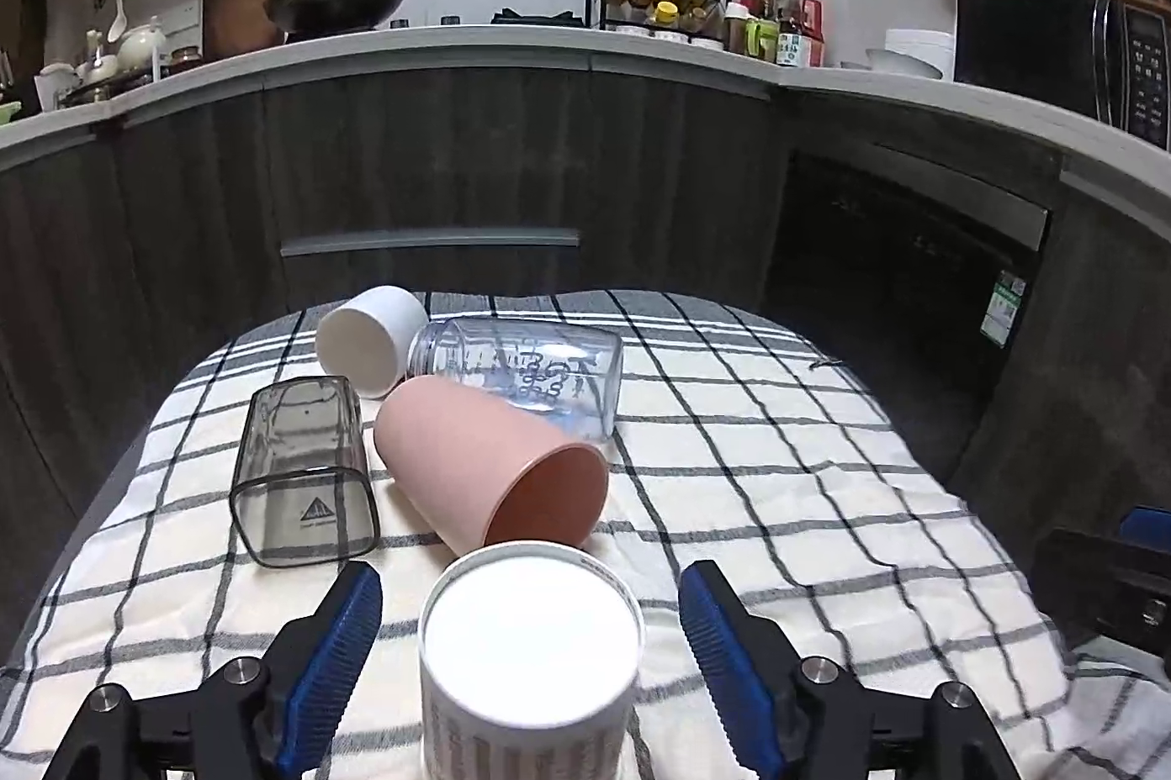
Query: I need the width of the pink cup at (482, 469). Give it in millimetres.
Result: Best guess: 66 millimetres.
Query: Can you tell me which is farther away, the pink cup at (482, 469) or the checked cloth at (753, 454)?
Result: The checked cloth is the more distant one.
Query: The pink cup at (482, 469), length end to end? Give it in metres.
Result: Probably 0.119 metres.
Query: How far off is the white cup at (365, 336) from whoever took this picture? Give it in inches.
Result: Around 12.9 inches.
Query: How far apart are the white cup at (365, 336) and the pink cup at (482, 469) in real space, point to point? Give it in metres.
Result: About 0.175 metres apart.
